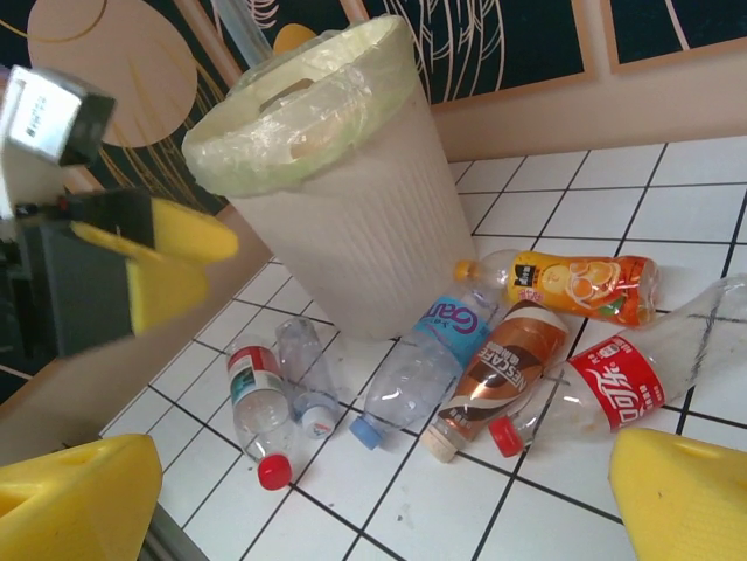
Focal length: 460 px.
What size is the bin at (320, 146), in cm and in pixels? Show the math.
Real size ~ 35.0 cm
Edge pixels: (265, 64), (456, 262)
Size in the image = sqrt((456 - 265)**2 + (262 - 64)**2) = 275 px
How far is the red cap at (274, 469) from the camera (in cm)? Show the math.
Real size ~ 3.3 cm
Edge pixels: (274, 455), (274, 490)
Size in the image = 490 - 455 = 35 px
Distance from the camera = focal length * real size / size in the image = 460 * 3.3 / 35 = 43.4 cm
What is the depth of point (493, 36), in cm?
65.0
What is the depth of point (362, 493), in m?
0.429
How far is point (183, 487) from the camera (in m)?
0.539
